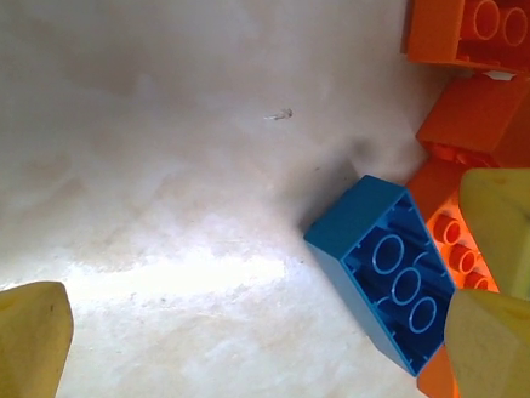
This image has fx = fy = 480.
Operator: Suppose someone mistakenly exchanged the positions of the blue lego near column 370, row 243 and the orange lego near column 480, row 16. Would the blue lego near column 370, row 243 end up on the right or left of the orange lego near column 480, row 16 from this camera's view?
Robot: right
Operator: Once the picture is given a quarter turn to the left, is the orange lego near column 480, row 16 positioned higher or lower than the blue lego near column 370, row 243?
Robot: higher
